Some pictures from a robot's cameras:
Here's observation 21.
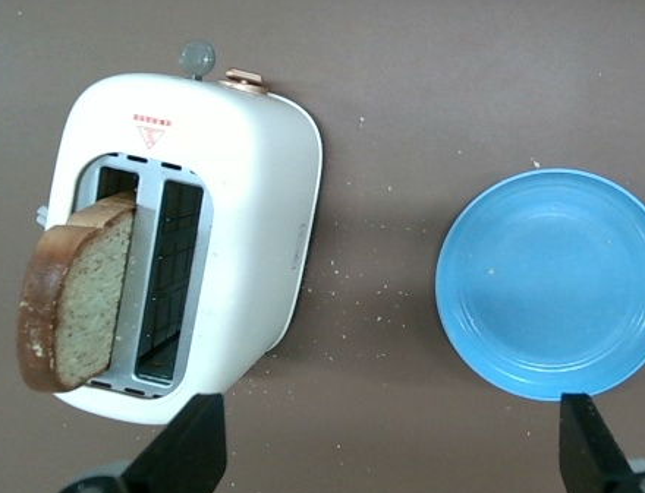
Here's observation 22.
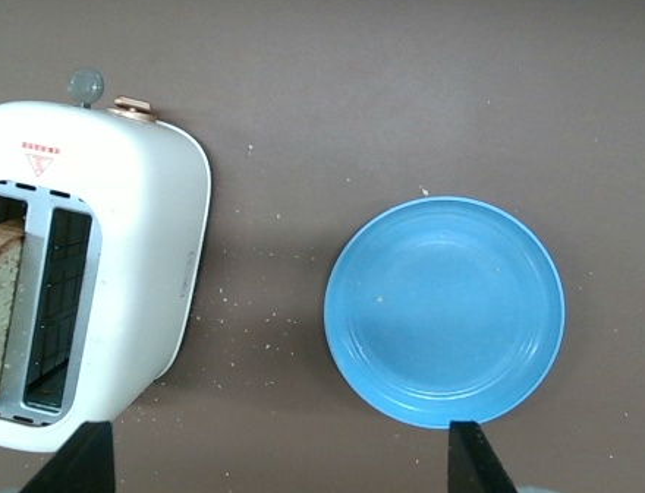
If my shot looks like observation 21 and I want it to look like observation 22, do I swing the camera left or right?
right
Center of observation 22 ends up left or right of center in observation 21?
right
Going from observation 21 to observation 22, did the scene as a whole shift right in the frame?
no
